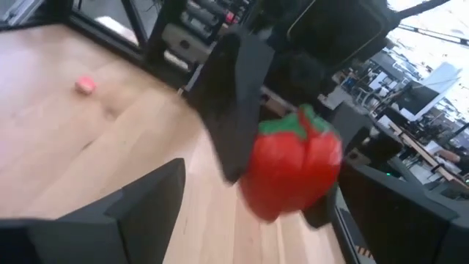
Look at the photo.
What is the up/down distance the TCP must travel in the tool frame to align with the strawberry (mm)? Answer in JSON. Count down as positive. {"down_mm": -9}
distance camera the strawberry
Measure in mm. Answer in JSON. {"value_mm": 95}
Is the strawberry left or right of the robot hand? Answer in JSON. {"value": "right"}
